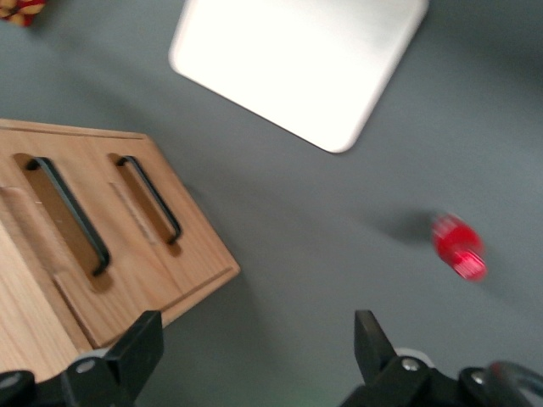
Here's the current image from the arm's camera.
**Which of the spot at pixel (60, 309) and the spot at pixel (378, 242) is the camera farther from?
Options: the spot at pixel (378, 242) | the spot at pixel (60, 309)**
the spot at pixel (378, 242)

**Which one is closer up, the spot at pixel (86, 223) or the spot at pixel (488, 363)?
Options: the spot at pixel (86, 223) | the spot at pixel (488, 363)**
the spot at pixel (86, 223)

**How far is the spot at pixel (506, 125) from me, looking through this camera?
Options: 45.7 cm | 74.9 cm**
45.7 cm

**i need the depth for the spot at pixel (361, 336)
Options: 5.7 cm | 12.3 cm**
12.3 cm

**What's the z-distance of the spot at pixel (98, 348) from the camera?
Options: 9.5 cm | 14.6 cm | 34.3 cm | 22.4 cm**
34.3 cm

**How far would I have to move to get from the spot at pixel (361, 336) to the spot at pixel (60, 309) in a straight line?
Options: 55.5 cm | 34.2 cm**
34.2 cm

